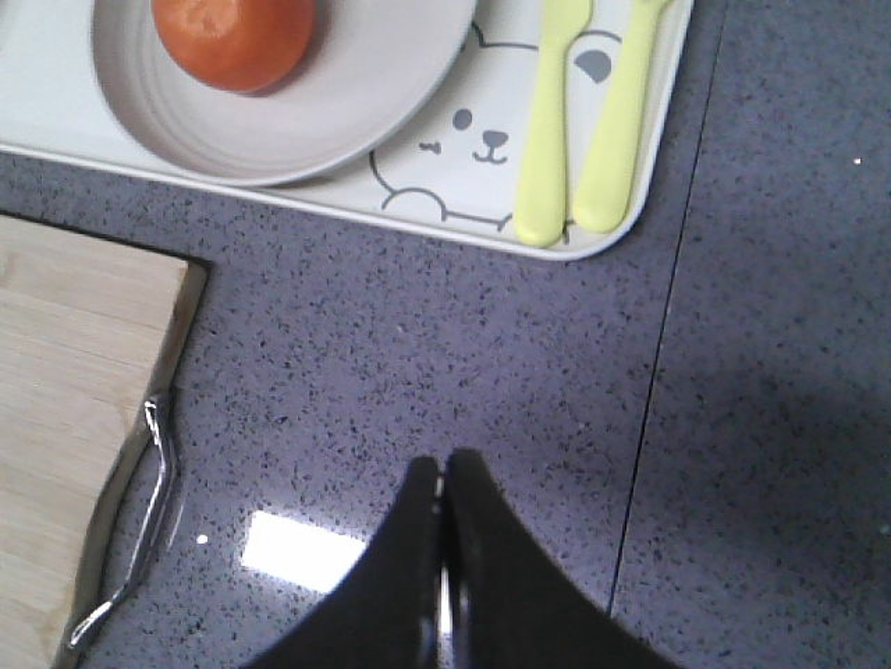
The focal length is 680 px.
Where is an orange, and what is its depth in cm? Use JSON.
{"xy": [237, 45], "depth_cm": 29.6}
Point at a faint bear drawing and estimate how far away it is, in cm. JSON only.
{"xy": [450, 166], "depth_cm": 31.3}
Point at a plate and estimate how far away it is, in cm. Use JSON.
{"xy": [382, 55], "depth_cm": 33.2}
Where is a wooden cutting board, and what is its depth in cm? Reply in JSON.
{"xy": [98, 312], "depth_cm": 32.0}
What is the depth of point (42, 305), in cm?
32.7
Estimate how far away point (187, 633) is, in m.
0.296
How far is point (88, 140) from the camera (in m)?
0.356
